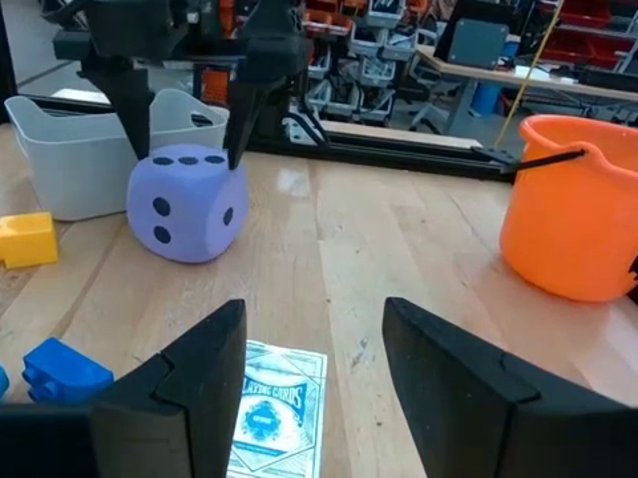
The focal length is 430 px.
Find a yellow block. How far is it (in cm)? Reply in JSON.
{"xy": [19, 239], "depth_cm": 32.9}
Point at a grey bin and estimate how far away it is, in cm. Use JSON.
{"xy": [99, 148], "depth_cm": 37.1}
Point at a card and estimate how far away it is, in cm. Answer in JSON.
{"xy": [273, 404], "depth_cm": 24.3}
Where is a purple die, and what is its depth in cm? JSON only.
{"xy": [188, 205], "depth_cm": 33.7}
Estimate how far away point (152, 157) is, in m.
0.355
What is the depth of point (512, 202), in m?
0.410
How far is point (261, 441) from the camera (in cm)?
22.3
